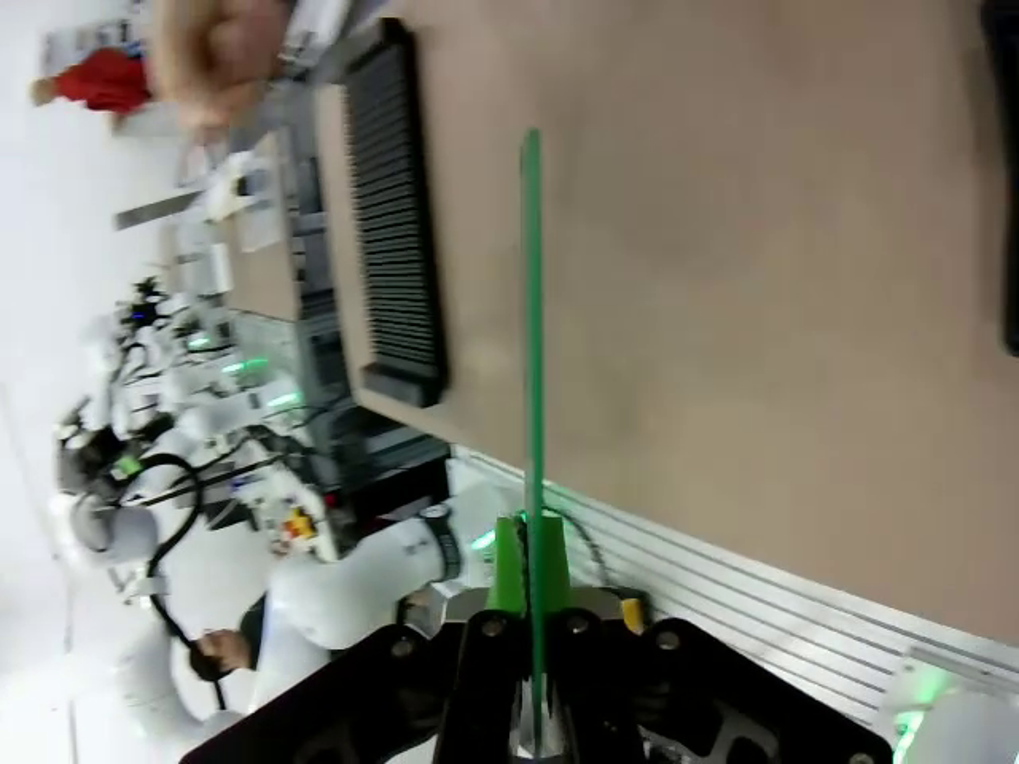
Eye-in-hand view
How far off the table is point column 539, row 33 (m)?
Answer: 0.000 meters.
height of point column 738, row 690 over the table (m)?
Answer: 0.292 meters.
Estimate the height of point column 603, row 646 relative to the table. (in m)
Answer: 0.299 meters.
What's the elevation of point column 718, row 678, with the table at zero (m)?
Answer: 0.292 meters.
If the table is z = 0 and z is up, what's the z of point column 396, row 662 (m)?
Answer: 0.332 meters.
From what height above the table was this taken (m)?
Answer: 0.358 meters.
